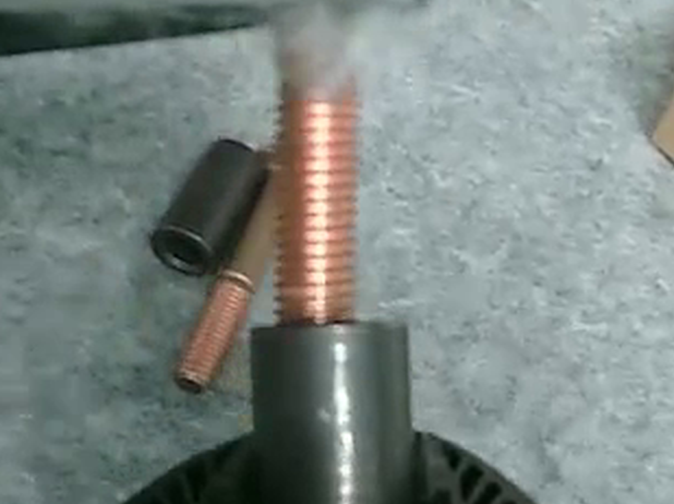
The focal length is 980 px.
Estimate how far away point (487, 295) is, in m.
0.254
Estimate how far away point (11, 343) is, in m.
0.222
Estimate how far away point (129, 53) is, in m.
0.283
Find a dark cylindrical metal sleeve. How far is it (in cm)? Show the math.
Pixel: (334, 459)
Edges: (251, 486), (419, 486)
Size in the image = 419 - 251 = 168 px
True size ≈ 2.0 cm
Depth = focal length * true size / size in the image = 980 * 2.0 / 168 = 11.7 cm
